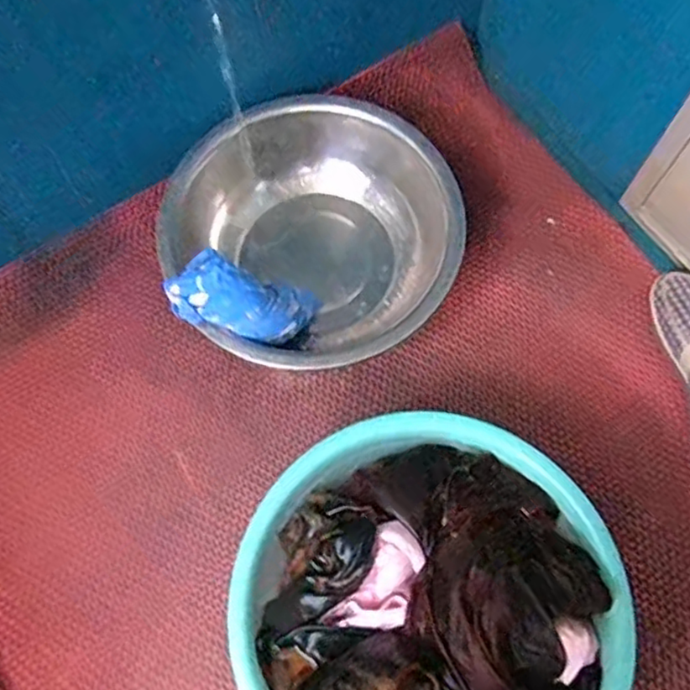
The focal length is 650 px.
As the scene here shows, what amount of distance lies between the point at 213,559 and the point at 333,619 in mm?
203

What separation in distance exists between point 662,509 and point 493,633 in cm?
29.7

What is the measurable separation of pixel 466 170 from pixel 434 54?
14.3 centimetres

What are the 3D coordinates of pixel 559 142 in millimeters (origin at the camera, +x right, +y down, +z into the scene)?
(269, -254, 819)

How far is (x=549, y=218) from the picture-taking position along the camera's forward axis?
800 millimetres

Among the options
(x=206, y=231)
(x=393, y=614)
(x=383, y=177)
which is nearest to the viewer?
(x=393, y=614)

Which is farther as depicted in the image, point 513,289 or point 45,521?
point 513,289

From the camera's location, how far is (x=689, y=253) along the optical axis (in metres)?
0.754

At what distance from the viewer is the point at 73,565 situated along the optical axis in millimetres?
683

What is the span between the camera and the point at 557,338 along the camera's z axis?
30.04 inches

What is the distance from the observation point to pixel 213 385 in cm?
75.0

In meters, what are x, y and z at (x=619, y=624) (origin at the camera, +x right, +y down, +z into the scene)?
(0.225, 0.228, 0.534)

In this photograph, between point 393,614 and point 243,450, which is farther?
point 243,450

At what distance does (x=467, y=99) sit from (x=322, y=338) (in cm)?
34.9

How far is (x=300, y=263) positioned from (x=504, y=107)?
0.322m

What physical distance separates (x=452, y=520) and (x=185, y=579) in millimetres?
304

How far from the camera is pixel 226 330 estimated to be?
66.0 centimetres

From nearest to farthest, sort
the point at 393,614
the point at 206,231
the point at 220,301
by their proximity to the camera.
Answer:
the point at 393,614, the point at 220,301, the point at 206,231

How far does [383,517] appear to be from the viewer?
1.879ft

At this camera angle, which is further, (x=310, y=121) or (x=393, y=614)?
(x=310, y=121)

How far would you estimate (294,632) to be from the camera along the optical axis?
1.777 ft

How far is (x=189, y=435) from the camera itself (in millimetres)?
734

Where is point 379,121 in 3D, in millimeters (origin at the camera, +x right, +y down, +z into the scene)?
(40, -254, 742)
